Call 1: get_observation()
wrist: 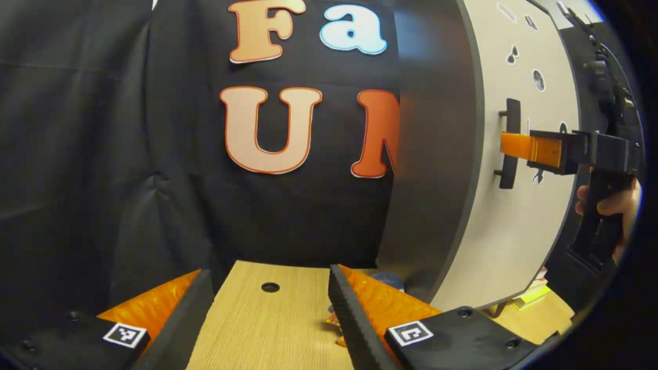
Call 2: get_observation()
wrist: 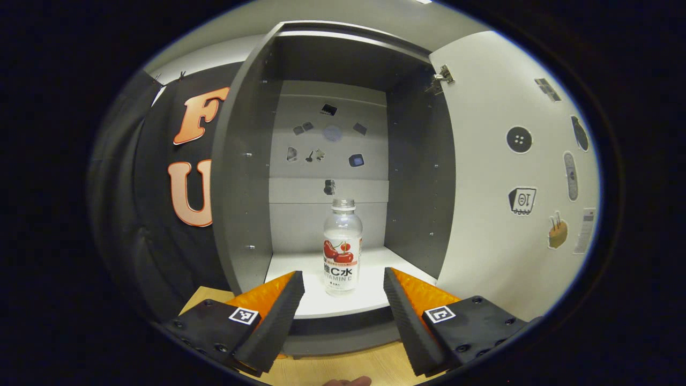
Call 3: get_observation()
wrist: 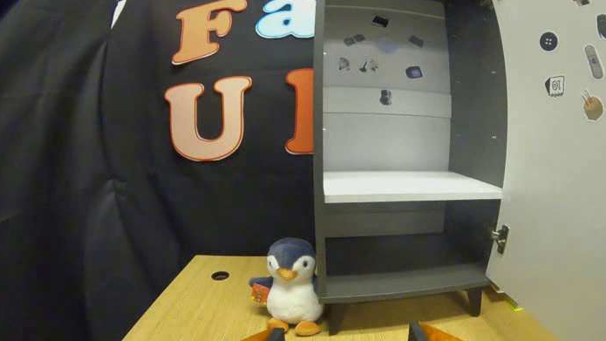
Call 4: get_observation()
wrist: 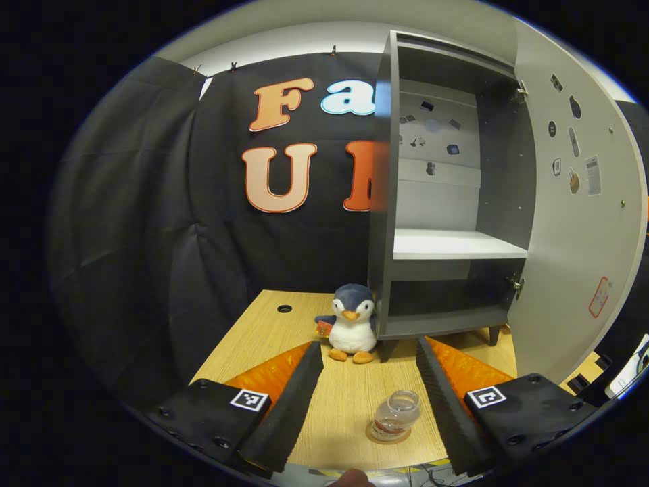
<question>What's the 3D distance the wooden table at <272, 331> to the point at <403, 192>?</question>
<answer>Approximately 62.9 centimetres</answer>
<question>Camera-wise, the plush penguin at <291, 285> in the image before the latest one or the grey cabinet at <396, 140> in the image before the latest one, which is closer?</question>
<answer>The plush penguin</answer>
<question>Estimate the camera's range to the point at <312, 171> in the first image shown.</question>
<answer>Approximately 77.2 centimetres</answer>
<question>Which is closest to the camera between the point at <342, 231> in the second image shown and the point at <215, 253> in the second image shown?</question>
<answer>The point at <342, 231> in the second image shown</answer>
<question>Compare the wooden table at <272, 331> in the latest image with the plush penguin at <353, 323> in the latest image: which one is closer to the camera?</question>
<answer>The plush penguin</answer>
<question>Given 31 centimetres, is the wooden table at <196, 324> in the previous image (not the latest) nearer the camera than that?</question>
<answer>No</answer>
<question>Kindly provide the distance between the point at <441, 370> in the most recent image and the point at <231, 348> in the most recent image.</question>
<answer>Approximately 59.4 centimetres</answer>
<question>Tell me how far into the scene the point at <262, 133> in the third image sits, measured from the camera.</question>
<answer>Approximately 85.0 centimetres</answer>
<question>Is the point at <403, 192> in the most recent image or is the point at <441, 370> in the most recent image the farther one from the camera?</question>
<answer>The point at <403, 192> in the most recent image</answer>
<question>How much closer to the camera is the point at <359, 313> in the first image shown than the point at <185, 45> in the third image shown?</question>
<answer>74.3 centimetres</answer>
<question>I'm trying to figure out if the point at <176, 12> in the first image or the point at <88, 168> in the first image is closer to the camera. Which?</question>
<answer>The point at <88, 168> in the first image</answer>
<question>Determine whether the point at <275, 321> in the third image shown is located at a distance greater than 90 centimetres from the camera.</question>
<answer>No</answer>
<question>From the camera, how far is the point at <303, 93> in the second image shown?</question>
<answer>Approximately 43.4 centimetres</answer>
